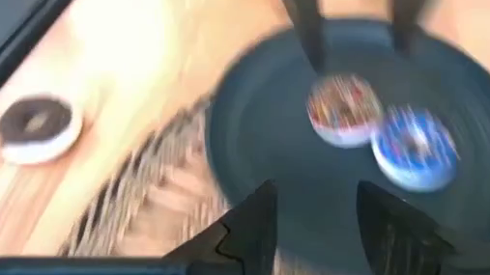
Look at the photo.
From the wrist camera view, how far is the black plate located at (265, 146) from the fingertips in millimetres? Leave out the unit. 101
